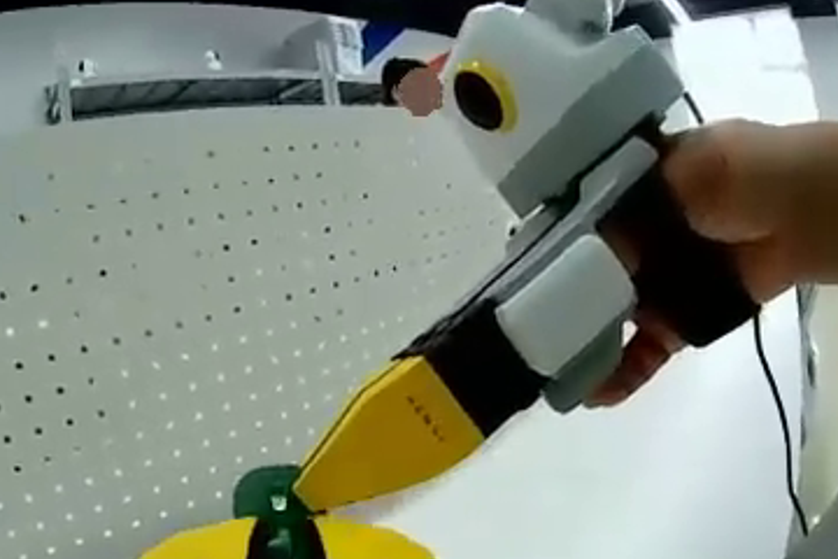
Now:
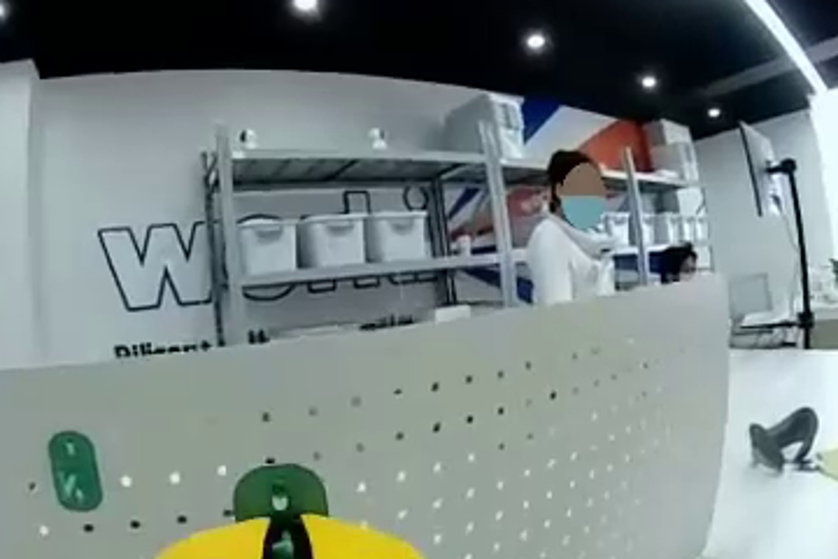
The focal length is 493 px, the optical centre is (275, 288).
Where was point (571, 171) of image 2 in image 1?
[404, 76]
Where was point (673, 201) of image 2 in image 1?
hidden
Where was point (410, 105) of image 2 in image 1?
[253, 32]
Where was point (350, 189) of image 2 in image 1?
[190, 113]
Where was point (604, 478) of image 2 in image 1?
[347, 264]
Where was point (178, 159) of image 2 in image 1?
[22, 97]
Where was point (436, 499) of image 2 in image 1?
[164, 255]
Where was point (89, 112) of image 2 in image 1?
out of view
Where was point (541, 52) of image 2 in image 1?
out of view
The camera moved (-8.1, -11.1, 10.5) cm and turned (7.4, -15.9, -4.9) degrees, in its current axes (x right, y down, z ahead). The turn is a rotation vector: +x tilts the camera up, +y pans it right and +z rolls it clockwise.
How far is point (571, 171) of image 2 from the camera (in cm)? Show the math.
In image 1: (404, 76)
Lens distortion: too large to triangulate
Estimated depth ≈ 166.1 cm
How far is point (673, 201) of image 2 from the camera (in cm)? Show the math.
In image 1: hidden, so can't triangulate
Estimated depth ≈ 347.7 cm
